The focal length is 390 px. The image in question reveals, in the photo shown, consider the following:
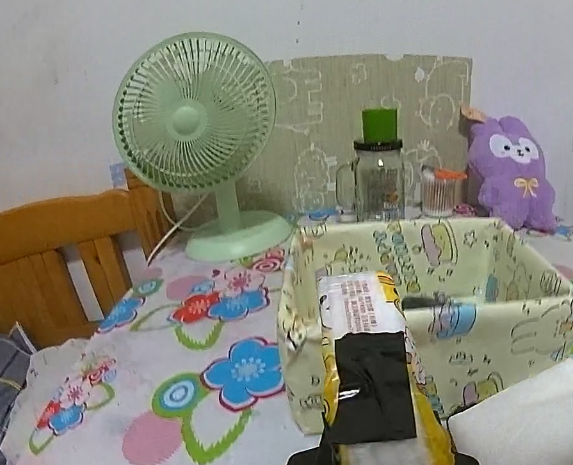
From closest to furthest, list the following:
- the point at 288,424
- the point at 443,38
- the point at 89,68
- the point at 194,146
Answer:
the point at 288,424 → the point at 194,146 → the point at 443,38 → the point at 89,68

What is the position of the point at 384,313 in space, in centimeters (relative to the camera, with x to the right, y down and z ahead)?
(2.6, 2.1, 10.0)

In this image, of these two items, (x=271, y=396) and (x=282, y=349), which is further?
(x=271, y=396)

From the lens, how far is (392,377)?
0.258ft

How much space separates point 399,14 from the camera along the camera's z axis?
1.939 feet

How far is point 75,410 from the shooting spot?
31.2 cm

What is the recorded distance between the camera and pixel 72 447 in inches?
10.50

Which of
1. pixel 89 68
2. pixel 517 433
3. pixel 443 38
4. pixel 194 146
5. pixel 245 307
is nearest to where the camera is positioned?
pixel 517 433

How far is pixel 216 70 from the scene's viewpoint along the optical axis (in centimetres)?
44.8

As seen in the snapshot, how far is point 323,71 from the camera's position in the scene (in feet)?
2.112

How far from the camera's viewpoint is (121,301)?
50.6 centimetres

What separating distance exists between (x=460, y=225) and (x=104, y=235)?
66.4 centimetres

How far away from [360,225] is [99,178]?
604 mm

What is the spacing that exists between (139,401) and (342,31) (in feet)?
2.015

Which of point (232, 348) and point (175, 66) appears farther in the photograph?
point (175, 66)

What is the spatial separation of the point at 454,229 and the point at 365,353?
0.929ft

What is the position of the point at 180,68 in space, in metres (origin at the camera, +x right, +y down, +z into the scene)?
(-0.138, -0.204, 0.447)

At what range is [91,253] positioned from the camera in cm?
76.2

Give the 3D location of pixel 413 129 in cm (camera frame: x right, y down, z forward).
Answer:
(21.4, -19.0, 66.0)

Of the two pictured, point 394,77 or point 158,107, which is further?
point 394,77

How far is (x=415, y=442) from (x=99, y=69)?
80.6 cm

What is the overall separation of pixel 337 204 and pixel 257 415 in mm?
496

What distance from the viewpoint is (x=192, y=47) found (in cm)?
44.1
